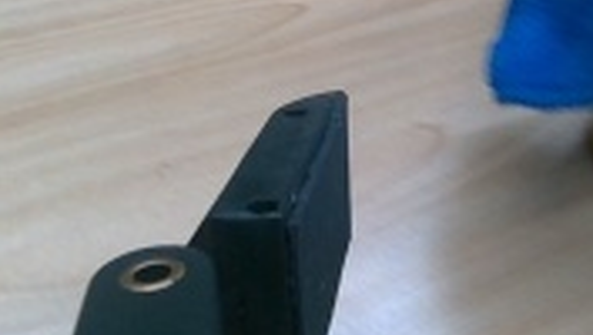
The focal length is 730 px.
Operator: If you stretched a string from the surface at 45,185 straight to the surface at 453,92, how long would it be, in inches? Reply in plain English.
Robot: Close to 4.6 inches.
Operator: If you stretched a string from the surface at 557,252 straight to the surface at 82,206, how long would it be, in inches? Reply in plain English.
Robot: Close to 4.8 inches.
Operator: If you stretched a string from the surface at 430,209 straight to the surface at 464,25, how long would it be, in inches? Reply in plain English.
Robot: Close to 3.0 inches.
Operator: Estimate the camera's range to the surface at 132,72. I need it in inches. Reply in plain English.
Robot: About 8.9 inches from the camera.
